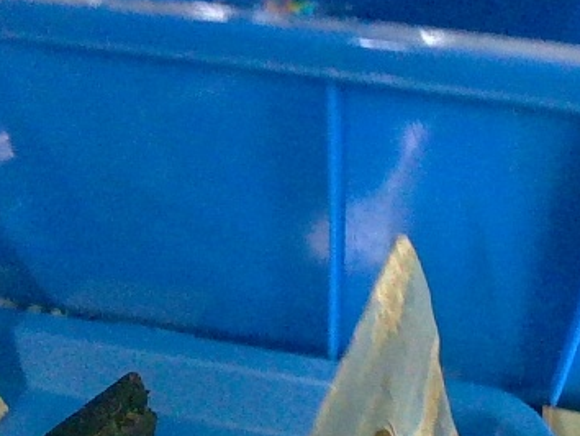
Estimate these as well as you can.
From where the picture was taken, the spot at [20, 405] is about 309 mm away.
By my estimate, the spot at [290, 286] is 268 mm from the camera.
The estimated depth of the spot at [492, 125] from the camera is 199 mm.
A straight line from the spot at [20, 353] to the spot at [69, 366] would be 24 mm long.
Comparing the spot at [556, 430] with the spot at [69, 366], the nearer to the camera is the spot at [556, 430].
The spot at [203, 54] and the spot at [290, 286] are 103 mm apart.
